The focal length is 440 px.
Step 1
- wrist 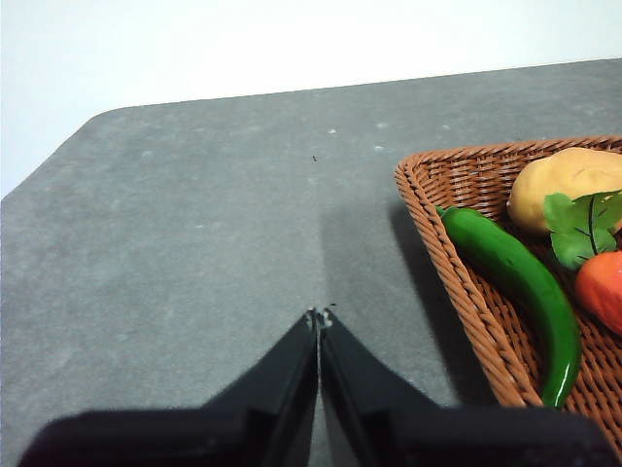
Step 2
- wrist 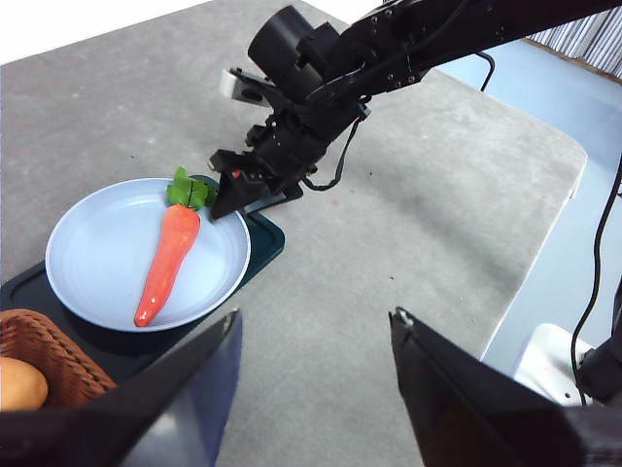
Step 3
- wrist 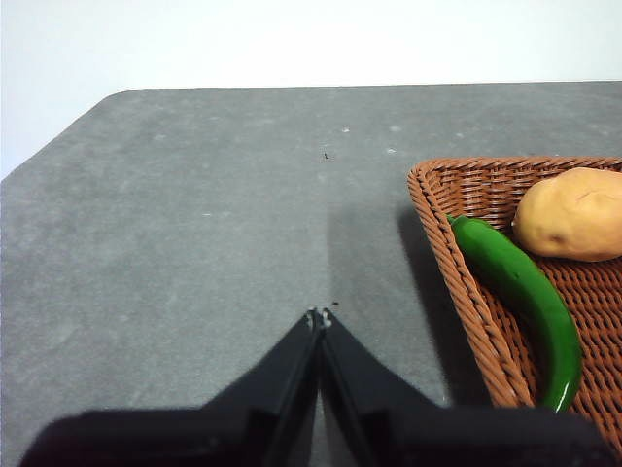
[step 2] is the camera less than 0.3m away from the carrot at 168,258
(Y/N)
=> N.
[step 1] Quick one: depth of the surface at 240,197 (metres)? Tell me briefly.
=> Close to 0.435m.
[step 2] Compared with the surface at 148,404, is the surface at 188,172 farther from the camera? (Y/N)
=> Y.
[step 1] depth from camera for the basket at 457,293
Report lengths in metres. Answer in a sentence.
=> Its depth is about 0.224m.
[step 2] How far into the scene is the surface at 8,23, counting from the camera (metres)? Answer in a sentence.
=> It's 0.629m away.
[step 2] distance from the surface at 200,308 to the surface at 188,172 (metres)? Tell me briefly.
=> ~0.216m
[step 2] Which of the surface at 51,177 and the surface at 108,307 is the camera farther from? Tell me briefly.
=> Farther: the surface at 51,177
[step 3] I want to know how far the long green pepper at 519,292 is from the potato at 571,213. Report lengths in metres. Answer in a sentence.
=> I'd say 0.072m.
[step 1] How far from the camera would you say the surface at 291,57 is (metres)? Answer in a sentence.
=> It's roughly 0.679m from the lens.
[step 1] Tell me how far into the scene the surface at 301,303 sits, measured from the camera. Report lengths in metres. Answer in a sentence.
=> It's about 0.307m away.
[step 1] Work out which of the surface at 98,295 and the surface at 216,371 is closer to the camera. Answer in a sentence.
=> The surface at 216,371 sits closer.
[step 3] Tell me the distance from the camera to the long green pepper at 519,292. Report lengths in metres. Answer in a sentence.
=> Its depth is about 0.262m.
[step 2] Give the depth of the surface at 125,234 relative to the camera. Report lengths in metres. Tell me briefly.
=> 0.494m, roughly.
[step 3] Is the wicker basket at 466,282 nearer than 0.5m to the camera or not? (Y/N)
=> Y.
